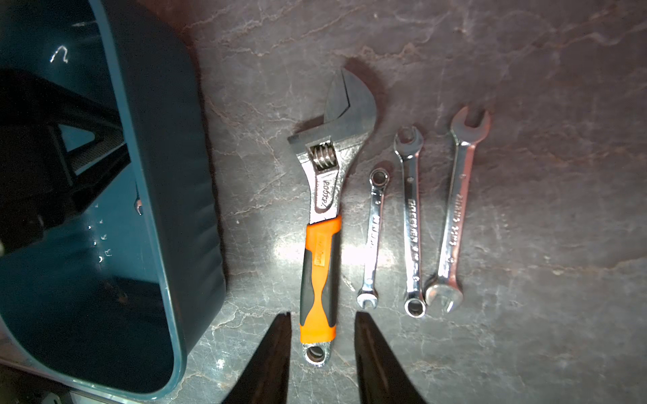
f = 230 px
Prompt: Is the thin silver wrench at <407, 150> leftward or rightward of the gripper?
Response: Right

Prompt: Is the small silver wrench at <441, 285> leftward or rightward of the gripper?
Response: Right

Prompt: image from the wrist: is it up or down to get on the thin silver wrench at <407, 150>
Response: Up

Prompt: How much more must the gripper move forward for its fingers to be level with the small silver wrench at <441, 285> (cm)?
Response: About 4.9 cm

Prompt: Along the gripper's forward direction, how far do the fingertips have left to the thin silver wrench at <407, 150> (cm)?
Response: About 7.5 cm

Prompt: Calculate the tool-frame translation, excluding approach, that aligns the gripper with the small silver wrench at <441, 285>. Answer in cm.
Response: 8.0 cm to the right and 2.7 cm down

